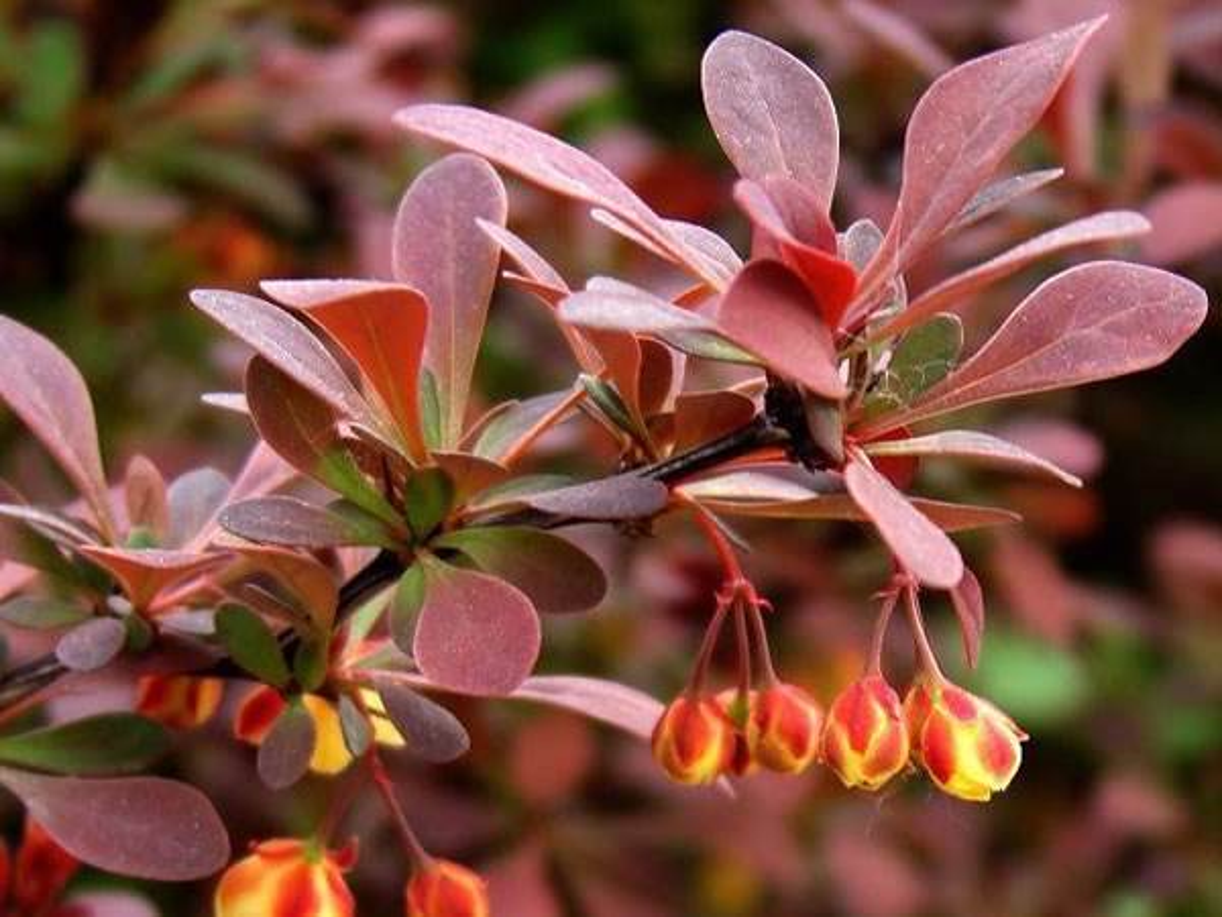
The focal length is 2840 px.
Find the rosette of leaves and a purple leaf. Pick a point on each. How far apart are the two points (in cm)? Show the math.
Rosette of leaves: at (856, 288), depth ≈ 15.6 cm
Purple leaf: at (1072, 339), depth ≈ 16.4 cm
Offset across the image ≈ 1.3 cm
Depth offset = 16.4 - 15.6 = 0.8 cm
Total distance = √(offset across the image² + depth offset²) = √(1.3² + 0.8²) = 1.5 cm
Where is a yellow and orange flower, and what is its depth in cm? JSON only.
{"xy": [324, 726], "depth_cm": 18.5}
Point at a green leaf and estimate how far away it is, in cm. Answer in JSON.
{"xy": [917, 363], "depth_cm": 16.7}
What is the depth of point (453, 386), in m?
0.17
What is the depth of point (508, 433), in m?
0.17
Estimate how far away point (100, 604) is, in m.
0.18
